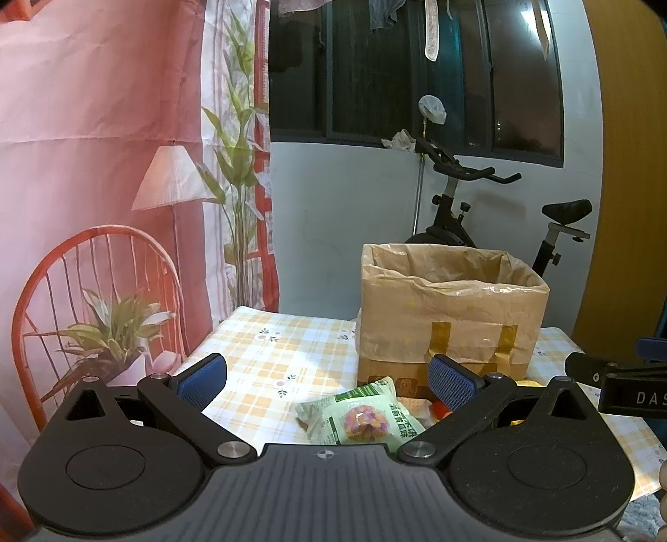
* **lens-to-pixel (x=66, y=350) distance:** 317 millimeters
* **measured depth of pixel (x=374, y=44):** 1614 millimeters
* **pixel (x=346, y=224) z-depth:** 1600 millimeters
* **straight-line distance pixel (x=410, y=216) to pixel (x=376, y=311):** 1561 millimeters
